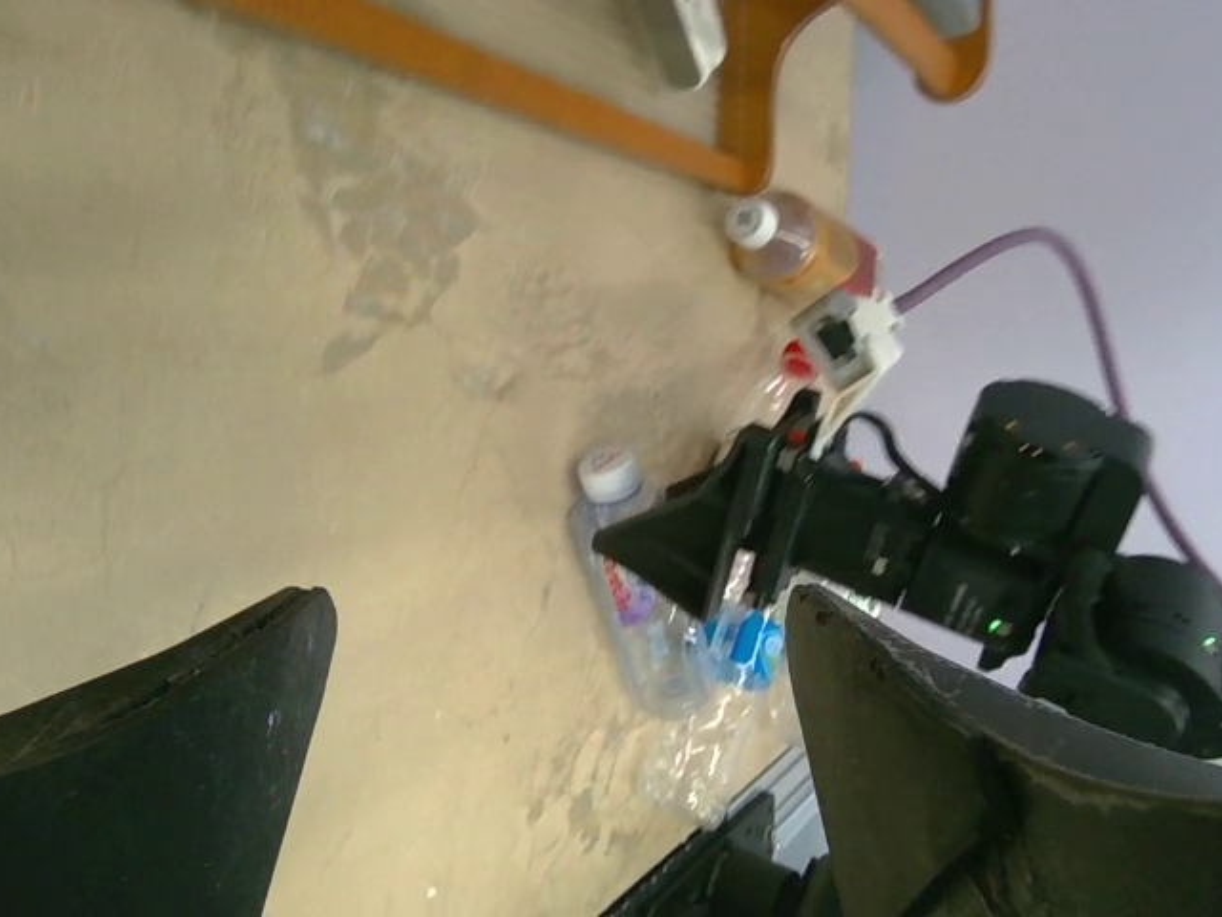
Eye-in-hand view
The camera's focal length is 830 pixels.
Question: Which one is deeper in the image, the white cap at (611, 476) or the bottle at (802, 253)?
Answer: The bottle

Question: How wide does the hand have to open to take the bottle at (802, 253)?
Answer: Roughly 6.5 cm

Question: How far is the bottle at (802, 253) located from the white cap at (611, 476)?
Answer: Roughly 22.3 cm

